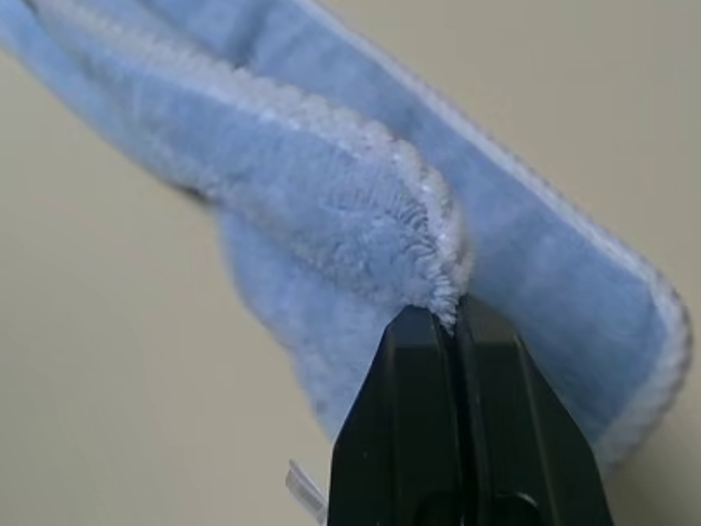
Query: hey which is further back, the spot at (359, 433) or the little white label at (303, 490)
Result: little white label at (303, 490)
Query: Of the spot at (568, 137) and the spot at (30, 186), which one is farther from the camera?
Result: spot at (30, 186)
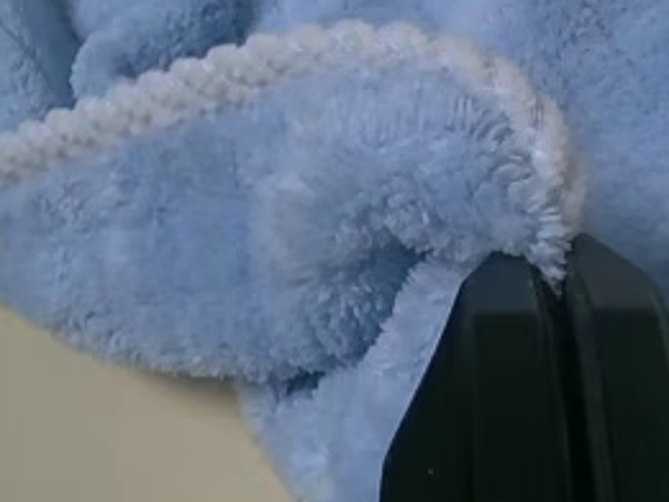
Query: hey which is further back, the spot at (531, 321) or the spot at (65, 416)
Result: spot at (65, 416)
